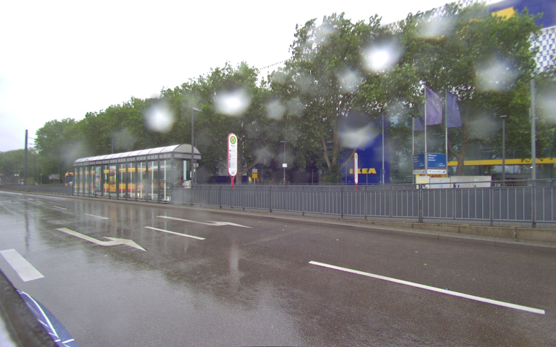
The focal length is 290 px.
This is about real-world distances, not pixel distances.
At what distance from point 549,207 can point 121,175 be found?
66.5 ft

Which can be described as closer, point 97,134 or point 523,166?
point 523,166

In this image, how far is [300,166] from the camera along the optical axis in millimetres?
48997

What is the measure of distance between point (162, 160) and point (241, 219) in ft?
31.1

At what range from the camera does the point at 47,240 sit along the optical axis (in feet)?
23.1

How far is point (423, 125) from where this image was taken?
32277mm

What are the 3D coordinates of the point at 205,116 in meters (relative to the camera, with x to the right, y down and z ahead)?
(-10.10, -8.06, 42.52)

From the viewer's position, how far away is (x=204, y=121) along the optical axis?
4012cm

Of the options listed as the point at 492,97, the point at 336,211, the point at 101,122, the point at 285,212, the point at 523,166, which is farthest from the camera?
the point at 101,122

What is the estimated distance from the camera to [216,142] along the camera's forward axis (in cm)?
4834

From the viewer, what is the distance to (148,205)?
50.4 feet

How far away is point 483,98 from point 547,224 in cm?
2731

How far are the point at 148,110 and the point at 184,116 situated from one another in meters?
11.4

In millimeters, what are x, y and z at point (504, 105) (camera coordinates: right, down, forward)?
(22753, -6429, 28510)

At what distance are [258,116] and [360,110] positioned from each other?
1670 centimetres

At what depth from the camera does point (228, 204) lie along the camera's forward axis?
1192 centimetres

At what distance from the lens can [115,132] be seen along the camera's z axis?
195 feet

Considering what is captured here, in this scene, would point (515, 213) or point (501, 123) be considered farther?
point (501, 123)

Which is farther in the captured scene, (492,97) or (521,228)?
(492,97)

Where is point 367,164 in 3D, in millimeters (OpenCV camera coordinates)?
(19190, -1547, 59027)

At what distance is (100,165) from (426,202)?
22922 millimetres

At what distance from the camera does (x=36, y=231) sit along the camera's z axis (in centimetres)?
844

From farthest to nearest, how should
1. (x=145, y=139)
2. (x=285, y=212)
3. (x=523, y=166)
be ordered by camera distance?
(x=145, y=139) → (x=523, y=166) → (x=285, y=212)
